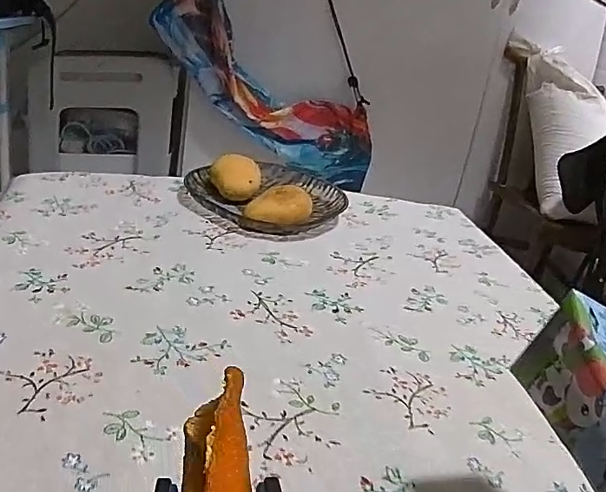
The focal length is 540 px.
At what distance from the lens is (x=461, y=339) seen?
36.6 cm

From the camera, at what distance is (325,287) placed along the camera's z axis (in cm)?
39.1

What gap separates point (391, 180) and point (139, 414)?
1307mm

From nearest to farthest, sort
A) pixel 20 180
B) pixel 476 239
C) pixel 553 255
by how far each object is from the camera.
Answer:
pixel 20 180, pixel 476 239, pixel 553 255

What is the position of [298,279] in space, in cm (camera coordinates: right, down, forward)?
(-0.4, 2.5, 39.6)

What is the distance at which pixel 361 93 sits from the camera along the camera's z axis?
4.375ft

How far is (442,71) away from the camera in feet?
4.461

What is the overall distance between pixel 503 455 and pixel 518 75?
138.7 cm

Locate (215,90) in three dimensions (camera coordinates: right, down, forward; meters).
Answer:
(-0.189, -0.367, 1.205)

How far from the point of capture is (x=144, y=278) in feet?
1.153

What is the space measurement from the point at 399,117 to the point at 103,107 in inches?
29.36

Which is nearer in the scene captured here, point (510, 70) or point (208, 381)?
point (208, 381)

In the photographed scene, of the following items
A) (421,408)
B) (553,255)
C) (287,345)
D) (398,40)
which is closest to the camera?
(421,408)

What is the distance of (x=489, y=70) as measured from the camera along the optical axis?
1386mm

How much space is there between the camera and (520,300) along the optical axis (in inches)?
17.55

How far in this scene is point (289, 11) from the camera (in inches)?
47.42

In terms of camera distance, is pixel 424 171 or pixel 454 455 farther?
pixel 424 171

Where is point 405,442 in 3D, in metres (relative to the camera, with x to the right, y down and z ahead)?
(0.055, 0.098, 0.259)

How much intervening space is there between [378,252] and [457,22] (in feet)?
3.582

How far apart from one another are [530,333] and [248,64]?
3.352 feet

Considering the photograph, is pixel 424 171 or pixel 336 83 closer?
pixel 336 83

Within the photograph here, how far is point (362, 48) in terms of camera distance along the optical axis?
4.217 feet

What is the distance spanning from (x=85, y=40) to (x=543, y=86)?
48.43 inches
